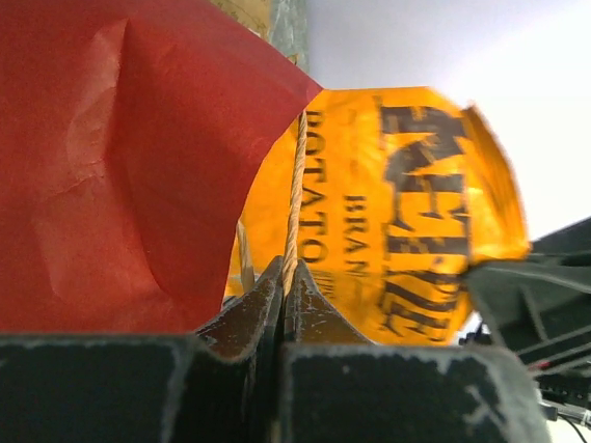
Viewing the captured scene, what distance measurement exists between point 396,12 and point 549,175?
1.303ft

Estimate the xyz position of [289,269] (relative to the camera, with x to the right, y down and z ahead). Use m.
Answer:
(-0.002, 0.015, 0.126)

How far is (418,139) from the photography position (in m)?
0.189

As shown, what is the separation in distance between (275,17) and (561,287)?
63.3 cm

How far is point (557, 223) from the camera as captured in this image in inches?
27.66

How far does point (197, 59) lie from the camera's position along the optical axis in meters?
0.165

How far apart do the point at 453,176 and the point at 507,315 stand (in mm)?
84

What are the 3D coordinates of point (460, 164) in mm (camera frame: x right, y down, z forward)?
(75, -26, 183)

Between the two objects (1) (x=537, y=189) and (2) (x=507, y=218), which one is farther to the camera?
(1) (x=537, y=189)

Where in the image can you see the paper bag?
[101, 140]

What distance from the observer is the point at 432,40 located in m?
0.707

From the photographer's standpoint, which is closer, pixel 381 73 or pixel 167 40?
pixel 167 40

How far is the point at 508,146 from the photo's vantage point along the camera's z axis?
70.1 cm

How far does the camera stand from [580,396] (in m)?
0.324

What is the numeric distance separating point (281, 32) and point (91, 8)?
58.7 cm

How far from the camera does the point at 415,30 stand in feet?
2.350

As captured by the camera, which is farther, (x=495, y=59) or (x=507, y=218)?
(x=495, y=59)

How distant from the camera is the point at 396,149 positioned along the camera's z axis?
0.189m
